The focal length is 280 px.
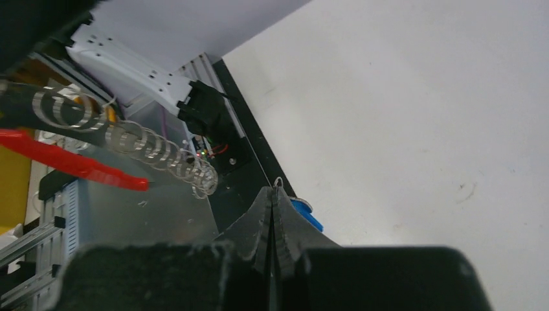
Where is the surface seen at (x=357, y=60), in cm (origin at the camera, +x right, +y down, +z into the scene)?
(17.9, -21.1, 60.3)

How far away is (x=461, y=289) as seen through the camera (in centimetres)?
3.0

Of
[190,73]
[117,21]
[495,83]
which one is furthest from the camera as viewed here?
[190,73]

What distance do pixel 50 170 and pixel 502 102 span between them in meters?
1.088

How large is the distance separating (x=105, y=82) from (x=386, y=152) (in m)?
0.727

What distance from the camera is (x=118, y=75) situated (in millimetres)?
478

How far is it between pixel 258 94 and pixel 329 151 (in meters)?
0.236

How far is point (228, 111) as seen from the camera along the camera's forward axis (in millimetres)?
668

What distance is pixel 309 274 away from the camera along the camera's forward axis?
3.3 cm

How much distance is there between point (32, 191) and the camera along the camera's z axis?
79.78 inches

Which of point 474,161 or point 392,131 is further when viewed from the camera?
point 392,131

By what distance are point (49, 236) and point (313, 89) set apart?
28.56 inches

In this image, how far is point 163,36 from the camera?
730mm

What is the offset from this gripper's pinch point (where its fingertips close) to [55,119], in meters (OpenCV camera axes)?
(-0.122, -0.039, 0.006)

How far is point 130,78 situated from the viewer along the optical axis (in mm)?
479

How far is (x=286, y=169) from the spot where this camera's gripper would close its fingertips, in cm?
39.6

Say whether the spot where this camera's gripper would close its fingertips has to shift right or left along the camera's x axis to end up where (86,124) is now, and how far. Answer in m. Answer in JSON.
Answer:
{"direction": "left", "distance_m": 0.111}

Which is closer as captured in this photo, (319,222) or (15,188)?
(319,222)

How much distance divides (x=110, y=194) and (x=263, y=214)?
0.703 m

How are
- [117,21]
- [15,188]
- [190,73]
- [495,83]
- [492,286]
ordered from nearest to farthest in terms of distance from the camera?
[492,286]
[495,83]
[117,21]
[190,73]
[15,188]

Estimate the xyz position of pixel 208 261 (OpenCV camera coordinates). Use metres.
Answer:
(-0.008, 0.012, 0.032)

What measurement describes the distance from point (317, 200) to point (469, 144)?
0.865 feet

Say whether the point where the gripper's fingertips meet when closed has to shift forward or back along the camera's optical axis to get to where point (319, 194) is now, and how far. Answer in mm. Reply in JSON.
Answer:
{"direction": "forward", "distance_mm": 350}

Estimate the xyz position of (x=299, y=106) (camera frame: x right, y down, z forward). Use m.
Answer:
(0.052, -0.110, 0.601)

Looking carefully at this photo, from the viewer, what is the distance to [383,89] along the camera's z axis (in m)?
0.550

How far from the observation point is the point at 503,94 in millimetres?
468

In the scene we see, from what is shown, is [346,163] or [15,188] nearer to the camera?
[346,163]
